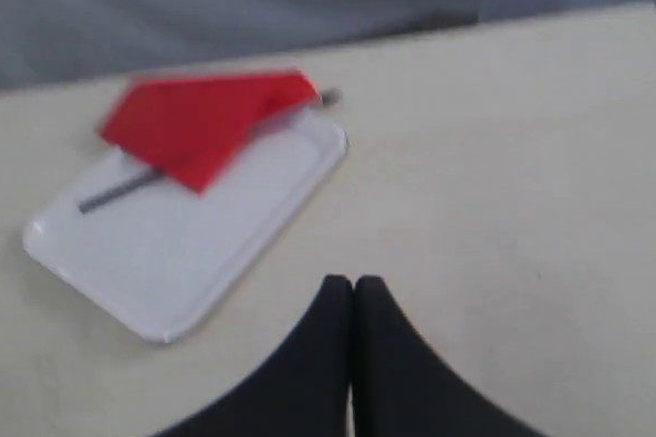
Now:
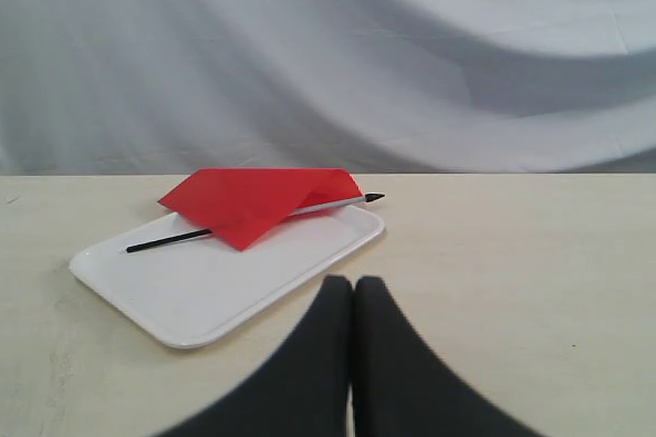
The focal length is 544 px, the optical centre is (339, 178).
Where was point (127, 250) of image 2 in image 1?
[81, 210]
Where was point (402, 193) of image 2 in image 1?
[360, 78]
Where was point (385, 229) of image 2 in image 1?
[347, 142]
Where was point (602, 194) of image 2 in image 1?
[575, 51]
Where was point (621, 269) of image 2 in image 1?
[591, 160]
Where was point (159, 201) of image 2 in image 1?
[100, 135]
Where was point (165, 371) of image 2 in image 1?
[150, 364]
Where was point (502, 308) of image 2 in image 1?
[474, 231]
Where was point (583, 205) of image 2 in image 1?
[555, 71]
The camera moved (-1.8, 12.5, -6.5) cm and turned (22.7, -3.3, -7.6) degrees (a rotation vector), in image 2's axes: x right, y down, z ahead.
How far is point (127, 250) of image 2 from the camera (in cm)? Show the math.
Match in image 1: (81, 210)
Lens distortion: small
Corrected for the turn = (81, 210) rotated by (-22.7, 3.3, 7.6) degrees = (79, 402)
Disparity in y = 402 - 250 = 152 px
Pixels from centre = 402 - 178 = 224 px
Depth = (focal length × move down - pixels from centre × move ahead) / disparity = (544 × 12.5 - 224 × (-6.5)) / 152 = (6800 - (-1456)) / 152 = 8256 / 152 = 54.3 cm
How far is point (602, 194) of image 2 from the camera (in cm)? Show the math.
Match in image 1: (575, 51)
Lens distortion: small
Corrected for the turn = (575, 51) rotated by (-22.7, 3.3, 7.6) degrees = (614, 304)
Disparity in y = 304 - 194 = 110 px
Pixels from centre = 304 - 178 = 126 px
Depth = (focal length × move down - pixels from centre × move ahead) / disparity = (544 × 12.5 - 126 × (-6.5)) / 110 = (6800 - (-819)) / 110 = 7619 / 110 = 69.3 cm
